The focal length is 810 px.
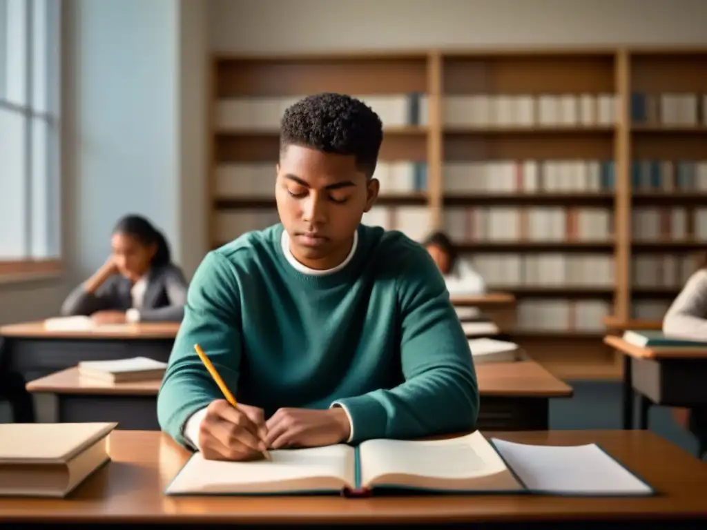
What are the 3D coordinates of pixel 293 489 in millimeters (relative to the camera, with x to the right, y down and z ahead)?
(-69, 259, 929)

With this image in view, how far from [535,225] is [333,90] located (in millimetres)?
1828

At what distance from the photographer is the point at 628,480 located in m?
1.00

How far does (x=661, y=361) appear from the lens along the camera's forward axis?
8.96 feet

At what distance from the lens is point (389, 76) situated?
6.09 metres

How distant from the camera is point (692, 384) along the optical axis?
2705 mm

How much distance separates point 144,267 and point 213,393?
2700 millimetres

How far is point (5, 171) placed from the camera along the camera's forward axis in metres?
4.71

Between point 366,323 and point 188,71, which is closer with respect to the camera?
point 366,323

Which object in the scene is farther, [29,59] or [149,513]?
[29,59]

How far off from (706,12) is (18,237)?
16.5ft

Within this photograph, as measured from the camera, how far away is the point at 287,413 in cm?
112

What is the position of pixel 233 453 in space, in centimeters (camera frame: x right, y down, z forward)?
(-16, 24, 105)

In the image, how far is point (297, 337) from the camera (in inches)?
54.9

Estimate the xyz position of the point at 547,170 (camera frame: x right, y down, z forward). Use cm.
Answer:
(138, -68, 576)

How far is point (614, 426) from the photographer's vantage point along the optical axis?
4.26m

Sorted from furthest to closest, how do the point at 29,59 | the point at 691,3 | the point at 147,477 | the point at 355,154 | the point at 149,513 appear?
1. the point at 691,3
2. the point at 29,59
3. the point at 355,154
4. the point at 147,477
5. the point at 149,513

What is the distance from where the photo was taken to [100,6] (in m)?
5.20

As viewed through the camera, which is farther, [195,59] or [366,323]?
[195,59]

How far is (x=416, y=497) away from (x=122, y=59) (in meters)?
4.81

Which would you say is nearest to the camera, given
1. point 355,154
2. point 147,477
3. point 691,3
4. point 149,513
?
point 149,513

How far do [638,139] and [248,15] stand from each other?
3044mm

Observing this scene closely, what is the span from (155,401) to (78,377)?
276mm
